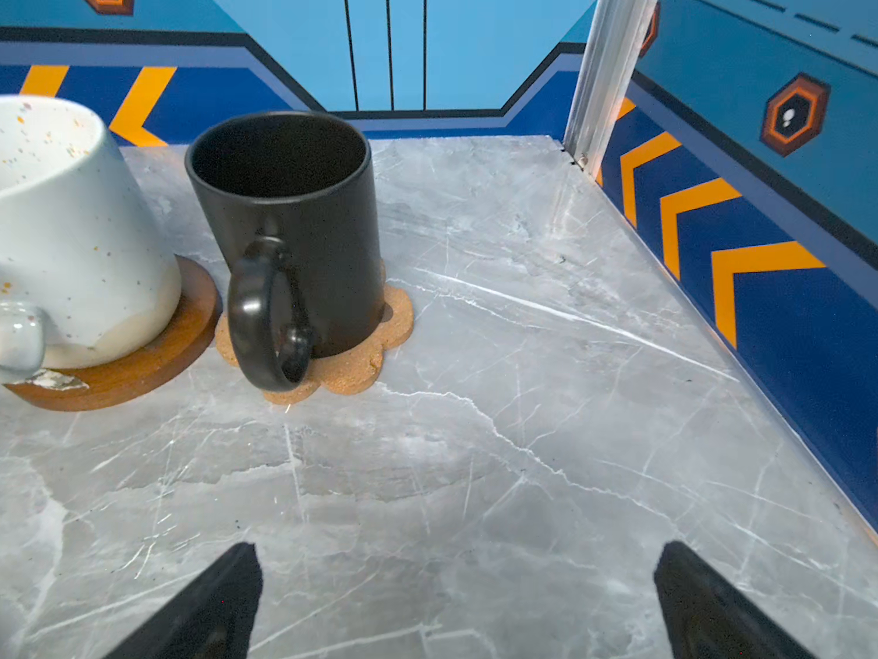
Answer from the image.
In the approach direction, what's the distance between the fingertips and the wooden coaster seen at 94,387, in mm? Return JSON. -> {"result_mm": 110}
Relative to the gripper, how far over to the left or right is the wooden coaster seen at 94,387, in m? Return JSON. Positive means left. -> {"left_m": 0.187}
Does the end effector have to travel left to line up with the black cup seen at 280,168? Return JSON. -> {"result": true}
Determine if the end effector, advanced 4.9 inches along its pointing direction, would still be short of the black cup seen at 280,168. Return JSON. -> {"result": true}
